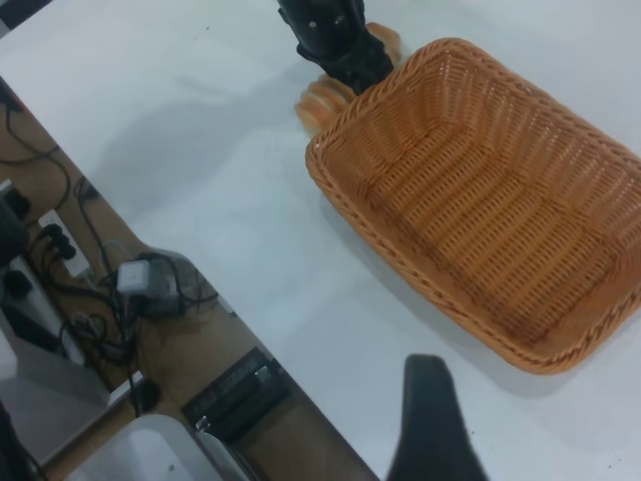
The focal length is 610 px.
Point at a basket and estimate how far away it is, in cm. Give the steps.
Location: (331, 185)
Edges: (363, 93), (635, 310)
Apparent size = sqrt((635 - 363)^2 + (310 - 93)^2) = 348 px
Physical size: about 29.0 cm
Distance from the camera = focal length * physical size / apparent size = 610 * 29.0 / 348 = 50.8 cm
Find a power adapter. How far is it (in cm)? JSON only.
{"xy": [133, 277], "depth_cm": 142.7}
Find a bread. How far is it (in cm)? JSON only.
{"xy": [315, 99], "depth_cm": 64.6}
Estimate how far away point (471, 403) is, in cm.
52.7
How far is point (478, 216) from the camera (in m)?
0.58
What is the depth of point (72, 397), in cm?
125.7
